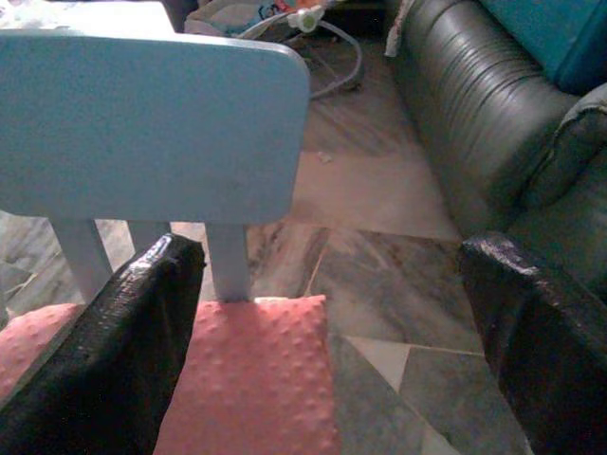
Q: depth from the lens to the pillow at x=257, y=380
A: ~40.5 centimetres
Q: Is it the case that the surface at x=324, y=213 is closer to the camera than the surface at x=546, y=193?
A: no
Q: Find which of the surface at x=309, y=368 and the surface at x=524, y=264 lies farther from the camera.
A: the surface at x=309, y=368
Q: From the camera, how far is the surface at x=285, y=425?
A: ~38.3 centimetres
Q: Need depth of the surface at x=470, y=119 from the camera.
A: ~76.3 centimetres
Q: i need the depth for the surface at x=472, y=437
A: ~71.4 centimetres
